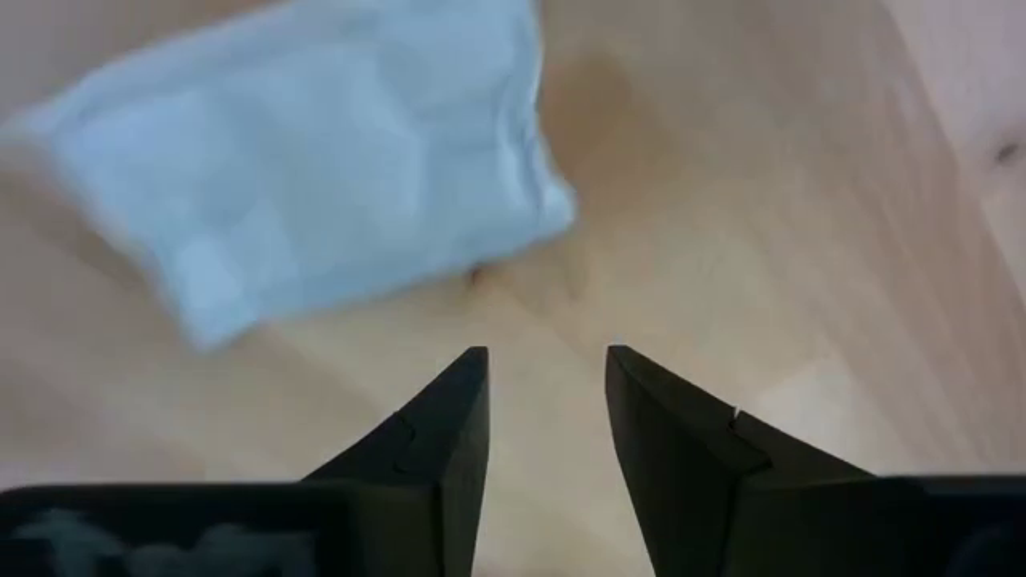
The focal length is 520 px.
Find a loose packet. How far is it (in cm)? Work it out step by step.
Location: (305, 153)
Opposite edges: (93, 222), (538, 85)
Apparent size = √((538 − 93)² + (222 − 85)²) = 466 px
Physical size ≈ 9.0 cm
Depth = focal length × physical size / apparent size = 520 × 9.0 / 466 = 10.0 cm
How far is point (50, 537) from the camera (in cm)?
3.3
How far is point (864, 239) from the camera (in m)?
0.123
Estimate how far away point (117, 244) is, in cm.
10.4
